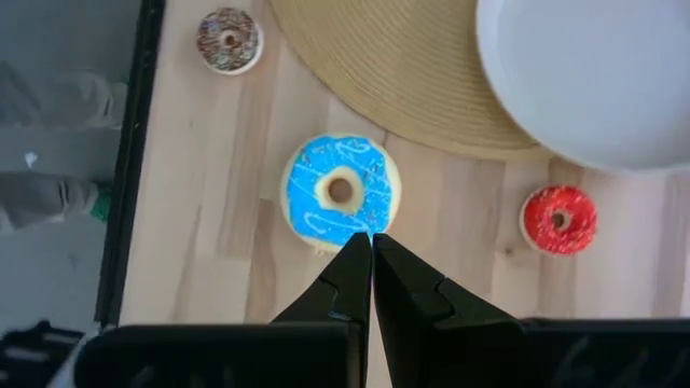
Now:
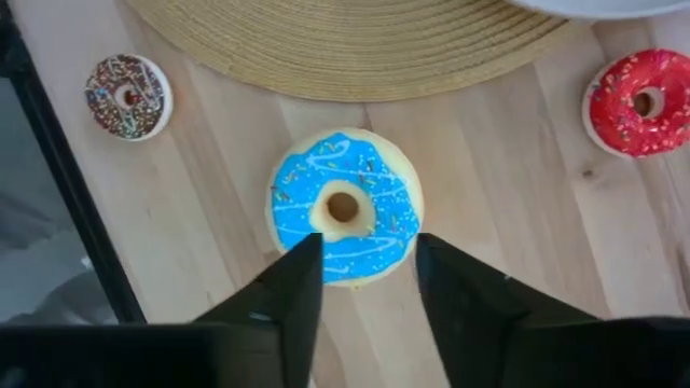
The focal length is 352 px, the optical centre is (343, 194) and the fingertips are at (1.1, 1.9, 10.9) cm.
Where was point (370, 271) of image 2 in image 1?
[339, 240]
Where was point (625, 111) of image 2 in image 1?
[545, 217]
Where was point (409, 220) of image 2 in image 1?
[382, 218]
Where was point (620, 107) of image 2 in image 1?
[544, 212]
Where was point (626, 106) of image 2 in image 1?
[547, 214]
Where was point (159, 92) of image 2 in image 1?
[254, 48]
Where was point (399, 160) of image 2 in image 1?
[395, 175]
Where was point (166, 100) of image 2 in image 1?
[255, 56]
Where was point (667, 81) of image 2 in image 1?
[576, 210]
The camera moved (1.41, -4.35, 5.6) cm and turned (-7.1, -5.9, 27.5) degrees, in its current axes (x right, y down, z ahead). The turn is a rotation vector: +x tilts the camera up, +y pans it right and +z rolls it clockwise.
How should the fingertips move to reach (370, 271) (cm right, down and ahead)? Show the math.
Match in image 1: (339, 240)
Lens distortion: small
With the camera's turn undone = (339, 240) rotated by (7.1, 5.9, -27.5) degrees = (385, 186)
Shift in y = 186 − 271 = -85 px
Pixels from centre = 186 − 194 = -8 px
Depth = (focal length × move down − pixels from centre × move ahead) ÷ shift = (352 × (-4.35) − (-8) × 5.6) ÷ (-85) = (-1531.2 − (-44.8)) ÷ (-85) = -1486.4 ÷ (-85) = 17.5 cm
Right of the camera = (x − centre x) × depth ÷ focal length = (370 − 343) × 17.5 ÷ 352 = 1.3 cm
Down from the camera = (y − centre y) × depth ÷ focal length = (271 − 194) × 17.5 ÷ 352 = 3.8 cm
Offset = (right, down, depth) − fingertips = (1.3, 3.8, 17.5) − (1.1, 1.9, 10.9) = (0.2, 1.9, 6.6) cm
Would closing now pinch that exact spot? no
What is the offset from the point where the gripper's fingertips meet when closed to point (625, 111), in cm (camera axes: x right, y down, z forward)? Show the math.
Match in image 1: (545, 217)
Lens distortion: small
With the camera's turn undone = (545, 217) rotated by (7.1, 5.9, -27.5) degrees = (575, 62)
Shift in x = 575 − 625 = -50 px
Pixels from centre = 575 − 343 = 232 px
Depth = (focal length × move right − pixels from centre × move ahead) ÷ shift = (352 × 1.41 − 232 × 5.6) ÷ (-50) = (496.32 − 1299.2) ÷ (-50) = -802.88 ÷ (-50) = 16.1 cm
Right of the camera ≈ 13.1 cm
Down from the camera ≈ -3.9 cm
Offset = (right, down, depth) − fingertips = (13.1, -3.9, 16.1) − (1.1, 1.9, 10.9) = (12.0, -5.8, 5.2) cm
Would closing now pinch that exact spot? no
